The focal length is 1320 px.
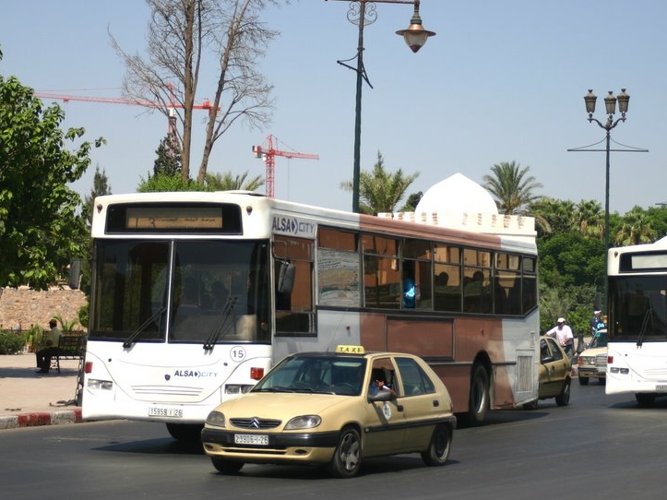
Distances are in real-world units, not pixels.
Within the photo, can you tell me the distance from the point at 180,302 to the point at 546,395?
1196cm

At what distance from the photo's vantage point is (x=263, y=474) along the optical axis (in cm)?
1364

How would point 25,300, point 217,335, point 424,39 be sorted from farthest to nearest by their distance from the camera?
point 25,300 → point 424,39 → point 217,335

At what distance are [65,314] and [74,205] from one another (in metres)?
39.5

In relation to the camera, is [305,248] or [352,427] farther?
[305,248]

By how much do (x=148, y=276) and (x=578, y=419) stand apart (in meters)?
9.67

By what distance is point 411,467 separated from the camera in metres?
14.8

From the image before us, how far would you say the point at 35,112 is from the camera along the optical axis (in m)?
31.6

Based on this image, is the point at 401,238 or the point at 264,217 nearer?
the point at 264,217

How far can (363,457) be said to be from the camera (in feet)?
44.1

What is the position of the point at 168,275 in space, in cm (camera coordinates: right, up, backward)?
(-196, -30, -1576)

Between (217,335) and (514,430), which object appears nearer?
(217,335)

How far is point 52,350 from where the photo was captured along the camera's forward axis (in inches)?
1376

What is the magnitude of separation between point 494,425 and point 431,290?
3.19m

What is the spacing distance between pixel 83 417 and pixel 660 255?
13.1m

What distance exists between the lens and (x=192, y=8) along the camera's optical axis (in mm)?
44243

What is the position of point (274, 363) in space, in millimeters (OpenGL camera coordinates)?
(-687, -1316, -15373)

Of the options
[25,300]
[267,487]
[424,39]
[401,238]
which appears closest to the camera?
[267,487]

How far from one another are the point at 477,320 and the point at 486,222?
1535 cm

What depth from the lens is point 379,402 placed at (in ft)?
45.0

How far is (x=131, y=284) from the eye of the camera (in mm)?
15906

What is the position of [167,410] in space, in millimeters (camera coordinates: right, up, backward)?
(-1952, -1884, -15587)

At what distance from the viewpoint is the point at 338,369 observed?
13.9 meters
